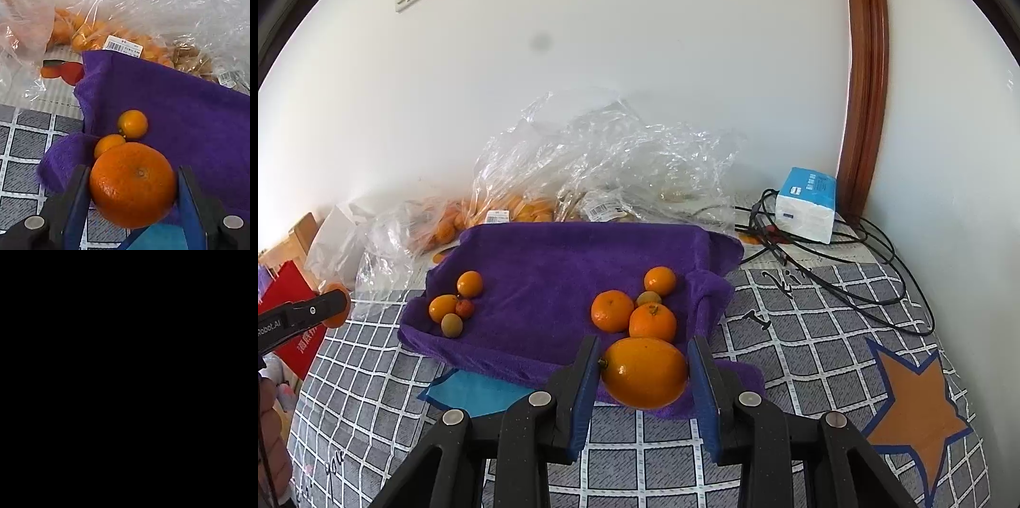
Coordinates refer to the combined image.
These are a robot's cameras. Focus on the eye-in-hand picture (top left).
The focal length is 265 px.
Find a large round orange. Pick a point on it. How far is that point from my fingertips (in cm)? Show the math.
Where the fingertips would meet: pixel (132, 173), depth ≈ 13.1 cm
Large round orange: pixel (132, 185), depth ≈ 10.2 cm
Forward = object depth - fingertip depth = 10.2 - 13.1 = -2.9 cm
Right of the fingertips ≈ 0.0 cm
Down from the fingertips ≈ -0.3 cm
Straight-line distance = √(forward² + right² + down²) = √((-2.9)² + 0.0² + (-0.3)²) = 2.9 cm
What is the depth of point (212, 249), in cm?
6.7
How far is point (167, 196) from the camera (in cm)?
10.5
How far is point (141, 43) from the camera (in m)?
0.400
